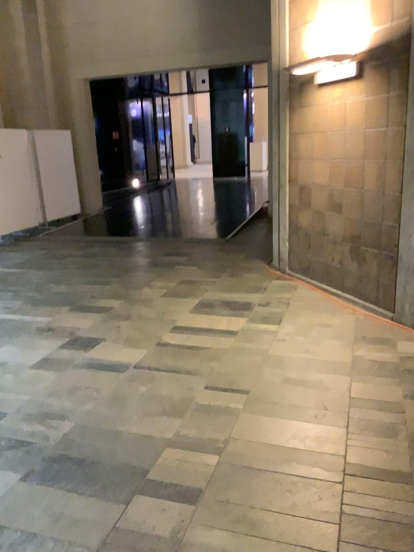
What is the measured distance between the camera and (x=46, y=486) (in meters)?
2.27

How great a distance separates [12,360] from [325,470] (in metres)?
2.43

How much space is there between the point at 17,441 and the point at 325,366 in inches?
79.1

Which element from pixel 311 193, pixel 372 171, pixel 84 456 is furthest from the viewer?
pixel 311 193

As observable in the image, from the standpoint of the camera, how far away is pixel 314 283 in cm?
496

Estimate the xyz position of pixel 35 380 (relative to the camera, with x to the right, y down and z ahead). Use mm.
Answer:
(-1186, 721, 3300)

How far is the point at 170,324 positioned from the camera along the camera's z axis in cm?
419

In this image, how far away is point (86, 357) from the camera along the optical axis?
11.9ft

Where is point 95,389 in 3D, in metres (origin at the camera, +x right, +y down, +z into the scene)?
(-0.73, 0.75, 3.15)

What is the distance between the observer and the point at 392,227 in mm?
3931

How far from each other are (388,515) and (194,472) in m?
0.88

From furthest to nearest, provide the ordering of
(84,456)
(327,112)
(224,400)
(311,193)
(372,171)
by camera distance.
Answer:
(311,193) → (327,112) → (372,171) → (224,400) → (84,456)

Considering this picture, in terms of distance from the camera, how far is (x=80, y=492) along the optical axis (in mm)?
2225

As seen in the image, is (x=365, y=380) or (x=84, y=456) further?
(x=365, y=380)

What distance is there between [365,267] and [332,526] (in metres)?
2.75

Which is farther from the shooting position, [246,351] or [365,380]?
[246,351]

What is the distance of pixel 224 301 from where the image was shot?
15.0 ft

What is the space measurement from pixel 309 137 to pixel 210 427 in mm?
3237

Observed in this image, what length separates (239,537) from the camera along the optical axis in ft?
6.25

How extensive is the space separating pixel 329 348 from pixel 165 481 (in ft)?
5.84

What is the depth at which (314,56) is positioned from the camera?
4491mm

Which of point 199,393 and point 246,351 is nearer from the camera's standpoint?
point 199,393

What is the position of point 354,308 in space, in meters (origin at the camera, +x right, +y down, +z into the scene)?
(1.34, 0.29, 4.36)
